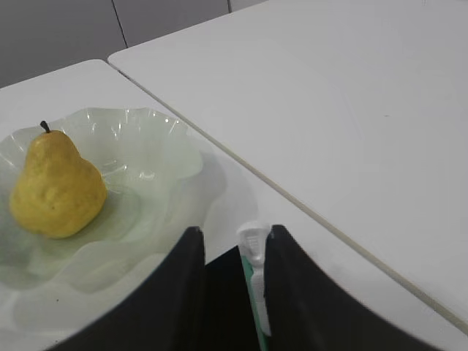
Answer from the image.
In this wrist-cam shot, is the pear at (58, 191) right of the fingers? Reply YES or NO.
NO
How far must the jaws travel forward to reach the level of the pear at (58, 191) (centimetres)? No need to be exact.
16 cm
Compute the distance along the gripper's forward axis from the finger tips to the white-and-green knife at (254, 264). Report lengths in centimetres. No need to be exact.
2 cm
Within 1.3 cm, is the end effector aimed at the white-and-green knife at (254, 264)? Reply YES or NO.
NO
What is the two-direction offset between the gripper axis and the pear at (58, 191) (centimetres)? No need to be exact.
14 cm to the left; 7 cm down
